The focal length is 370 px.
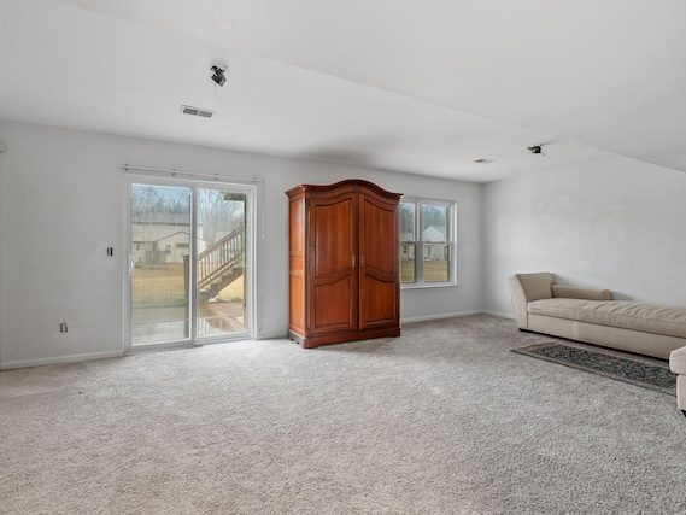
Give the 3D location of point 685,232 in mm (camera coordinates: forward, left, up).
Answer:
(4570, -4060, 301)

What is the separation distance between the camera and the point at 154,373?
11.2ft

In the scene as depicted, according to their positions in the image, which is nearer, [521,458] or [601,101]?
[521,458]

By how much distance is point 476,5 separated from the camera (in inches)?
59.7

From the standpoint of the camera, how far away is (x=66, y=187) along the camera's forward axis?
12.2 feet

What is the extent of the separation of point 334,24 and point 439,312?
5.40 m

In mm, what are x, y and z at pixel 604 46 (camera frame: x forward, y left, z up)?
(1850, -1266, 1024)

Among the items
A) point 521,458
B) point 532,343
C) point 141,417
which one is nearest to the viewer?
point 521,458

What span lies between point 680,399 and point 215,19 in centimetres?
370

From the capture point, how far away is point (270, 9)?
1488 mm

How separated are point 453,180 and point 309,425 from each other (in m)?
5.26

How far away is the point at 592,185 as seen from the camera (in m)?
5.38

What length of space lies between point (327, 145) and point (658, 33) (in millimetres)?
3148

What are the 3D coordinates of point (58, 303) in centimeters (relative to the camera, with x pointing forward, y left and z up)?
(369, 293, -47)

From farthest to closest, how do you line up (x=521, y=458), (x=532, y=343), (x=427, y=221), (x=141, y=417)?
1. (x=427, y=221)
2. (x=532, y=343)
3. (x=141, y=417)
4. (x=521, y=458)

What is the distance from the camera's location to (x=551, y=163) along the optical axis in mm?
5479

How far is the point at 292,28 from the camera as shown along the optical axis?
1.62m

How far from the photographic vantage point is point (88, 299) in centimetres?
382

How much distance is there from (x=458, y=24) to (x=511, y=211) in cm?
534

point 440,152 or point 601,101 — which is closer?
point 601,101

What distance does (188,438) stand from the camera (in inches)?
87.7

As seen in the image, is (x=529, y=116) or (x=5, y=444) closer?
(x=5, y=444)

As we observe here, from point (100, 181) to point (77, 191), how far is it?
239 mm
